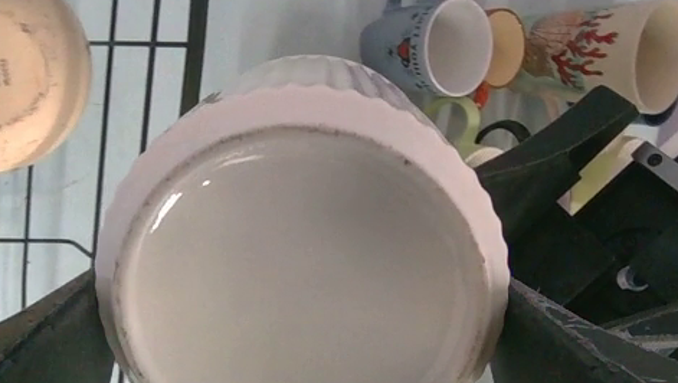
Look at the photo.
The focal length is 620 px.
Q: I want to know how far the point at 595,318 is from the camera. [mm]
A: Close to 250 mm.
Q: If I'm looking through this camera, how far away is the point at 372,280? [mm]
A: About 122 mm.
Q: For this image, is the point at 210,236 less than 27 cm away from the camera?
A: yes
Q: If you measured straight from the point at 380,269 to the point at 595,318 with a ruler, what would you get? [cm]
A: I'd say 16 cm.
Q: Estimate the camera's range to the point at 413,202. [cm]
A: It's 12 cm away.
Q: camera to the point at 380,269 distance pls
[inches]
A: It's about 5 in away.
